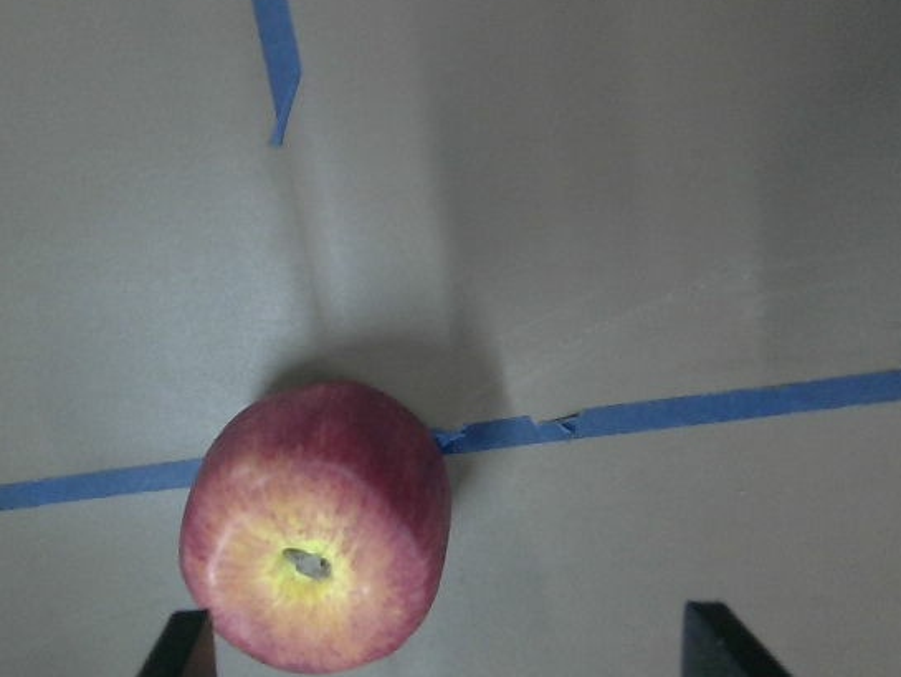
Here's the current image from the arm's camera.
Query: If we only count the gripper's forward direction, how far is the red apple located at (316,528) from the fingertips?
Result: Approximately 30mm.
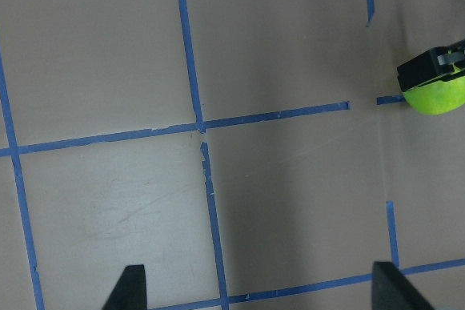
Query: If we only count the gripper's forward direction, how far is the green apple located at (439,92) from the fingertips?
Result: Approximately 280mm.
